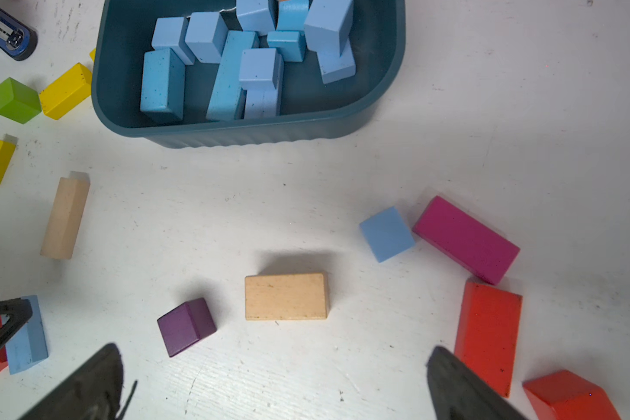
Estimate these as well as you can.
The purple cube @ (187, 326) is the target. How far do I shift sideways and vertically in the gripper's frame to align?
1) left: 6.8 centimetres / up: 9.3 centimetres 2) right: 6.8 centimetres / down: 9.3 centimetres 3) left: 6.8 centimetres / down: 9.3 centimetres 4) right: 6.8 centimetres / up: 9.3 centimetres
3)
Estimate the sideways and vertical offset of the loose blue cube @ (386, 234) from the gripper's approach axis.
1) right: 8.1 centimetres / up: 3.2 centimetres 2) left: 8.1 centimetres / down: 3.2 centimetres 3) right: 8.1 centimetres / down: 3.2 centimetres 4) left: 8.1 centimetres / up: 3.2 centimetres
3)
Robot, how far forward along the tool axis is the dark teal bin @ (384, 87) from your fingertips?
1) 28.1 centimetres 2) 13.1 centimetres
2)
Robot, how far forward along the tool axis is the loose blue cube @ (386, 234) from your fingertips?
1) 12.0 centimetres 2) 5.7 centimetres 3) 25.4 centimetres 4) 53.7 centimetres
1)
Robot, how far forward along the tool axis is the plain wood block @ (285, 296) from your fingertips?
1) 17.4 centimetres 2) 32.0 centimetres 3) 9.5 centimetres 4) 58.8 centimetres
3)
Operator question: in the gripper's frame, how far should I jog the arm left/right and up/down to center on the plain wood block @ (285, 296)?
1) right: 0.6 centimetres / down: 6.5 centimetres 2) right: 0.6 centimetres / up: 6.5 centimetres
1)
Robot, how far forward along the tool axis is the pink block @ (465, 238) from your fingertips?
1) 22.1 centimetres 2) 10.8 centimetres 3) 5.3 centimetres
2)
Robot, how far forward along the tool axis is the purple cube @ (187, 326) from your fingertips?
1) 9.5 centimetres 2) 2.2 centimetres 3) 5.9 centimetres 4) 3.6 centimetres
1)
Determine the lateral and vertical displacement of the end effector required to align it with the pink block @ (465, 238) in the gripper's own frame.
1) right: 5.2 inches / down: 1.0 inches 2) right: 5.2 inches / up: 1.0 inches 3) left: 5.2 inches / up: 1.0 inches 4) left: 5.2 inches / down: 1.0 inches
1)
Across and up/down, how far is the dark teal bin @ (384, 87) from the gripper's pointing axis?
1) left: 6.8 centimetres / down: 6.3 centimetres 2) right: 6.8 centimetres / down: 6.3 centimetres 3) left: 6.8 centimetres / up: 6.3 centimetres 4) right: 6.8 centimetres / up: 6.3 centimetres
4)
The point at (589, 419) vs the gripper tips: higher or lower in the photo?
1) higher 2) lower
2)
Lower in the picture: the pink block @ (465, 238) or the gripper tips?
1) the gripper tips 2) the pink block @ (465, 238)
1)
